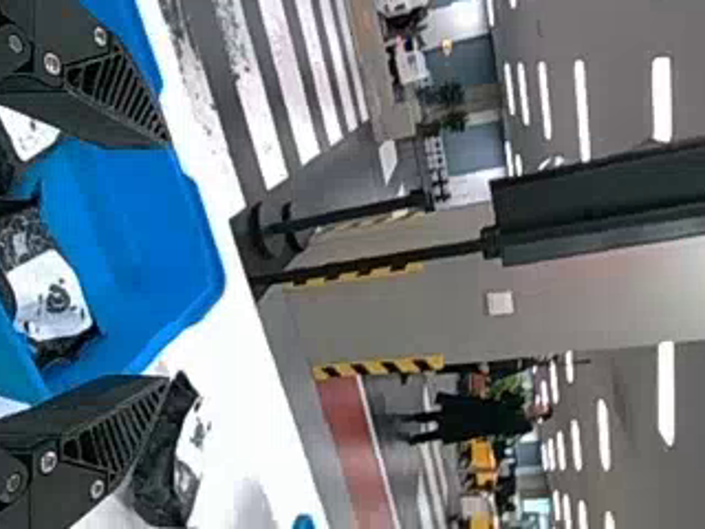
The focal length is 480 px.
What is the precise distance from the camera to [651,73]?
13.144 feet

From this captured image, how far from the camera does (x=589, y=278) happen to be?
96.25 inches

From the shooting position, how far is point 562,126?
23.277ft

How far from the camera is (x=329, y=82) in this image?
4513 mm

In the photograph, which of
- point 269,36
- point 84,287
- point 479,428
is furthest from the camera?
point 479,428

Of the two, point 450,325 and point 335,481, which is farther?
point 335,481

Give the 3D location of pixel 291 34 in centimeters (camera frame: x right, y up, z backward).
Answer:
(-46.1, 174.8, -357.7)

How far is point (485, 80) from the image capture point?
1133.7 centimetres

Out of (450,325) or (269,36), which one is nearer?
(450,325)

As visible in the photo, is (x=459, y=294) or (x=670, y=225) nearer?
(x=670, y=225)

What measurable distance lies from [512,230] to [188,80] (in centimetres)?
149.8

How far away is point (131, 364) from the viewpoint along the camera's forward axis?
345 millimetres

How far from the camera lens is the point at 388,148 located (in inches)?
299.72

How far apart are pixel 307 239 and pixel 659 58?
310.0cm

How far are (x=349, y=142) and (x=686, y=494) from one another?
4.714 meters

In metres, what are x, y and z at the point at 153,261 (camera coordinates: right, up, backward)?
(-0.197, 0.003, -0.463)

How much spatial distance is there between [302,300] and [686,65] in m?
3.189

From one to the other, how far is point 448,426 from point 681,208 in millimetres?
5067

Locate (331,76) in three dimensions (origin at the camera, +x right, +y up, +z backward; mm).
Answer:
(-207, 1832, -4608)

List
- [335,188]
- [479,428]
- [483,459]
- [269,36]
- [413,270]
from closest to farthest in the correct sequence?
[413,270], [269,36], [335,188], [479,428], [483,459]

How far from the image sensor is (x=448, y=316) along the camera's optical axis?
2.646 metres

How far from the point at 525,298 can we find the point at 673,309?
2.317ft

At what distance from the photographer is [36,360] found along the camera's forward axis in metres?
0.314
